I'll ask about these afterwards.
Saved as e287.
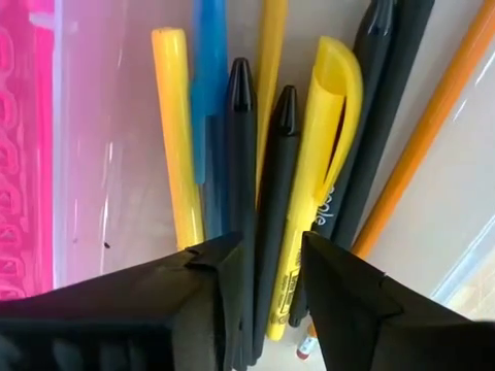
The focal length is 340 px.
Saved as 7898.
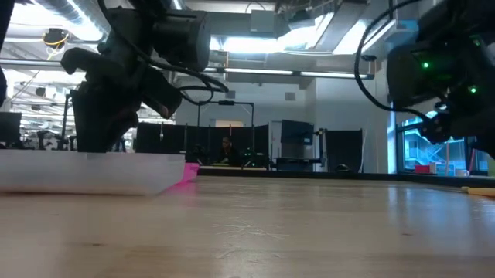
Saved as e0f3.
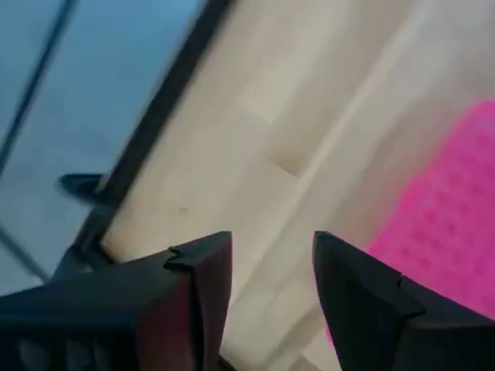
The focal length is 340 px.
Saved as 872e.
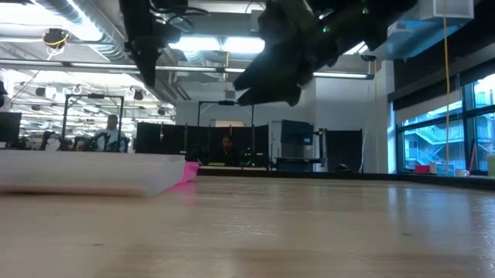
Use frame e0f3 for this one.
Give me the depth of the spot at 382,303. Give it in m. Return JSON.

{"answer_m": 0.066}

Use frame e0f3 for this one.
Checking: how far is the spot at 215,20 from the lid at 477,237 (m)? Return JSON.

{"answer_m": 0.306}

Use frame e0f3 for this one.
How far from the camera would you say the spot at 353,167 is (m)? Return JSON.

{"answer_m": 0.298}

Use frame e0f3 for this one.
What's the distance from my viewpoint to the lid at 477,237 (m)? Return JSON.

{"answer_m": 0.266}

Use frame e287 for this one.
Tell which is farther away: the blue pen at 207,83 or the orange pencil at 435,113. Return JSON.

{"answer": "orange pencil"}

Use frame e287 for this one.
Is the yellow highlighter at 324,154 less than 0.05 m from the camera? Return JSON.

{"answer": false}

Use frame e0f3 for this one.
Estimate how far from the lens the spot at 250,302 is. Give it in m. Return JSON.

{"answer_m": 0.321}

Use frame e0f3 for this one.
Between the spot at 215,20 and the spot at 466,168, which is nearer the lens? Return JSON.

{"answer": "spot at 466,168"}

